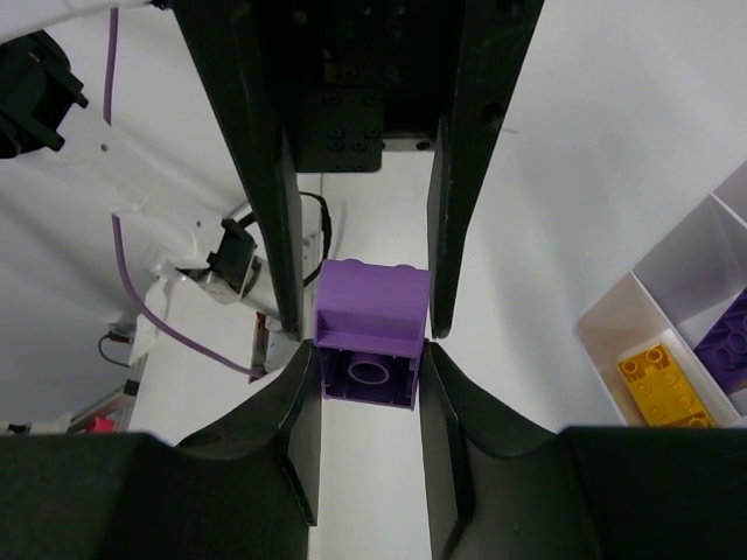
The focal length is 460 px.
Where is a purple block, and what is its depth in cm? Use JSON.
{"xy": [371, 306], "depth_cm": 12.4}
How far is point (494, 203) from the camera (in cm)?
47.0
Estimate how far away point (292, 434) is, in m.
0.079
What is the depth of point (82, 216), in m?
1.006
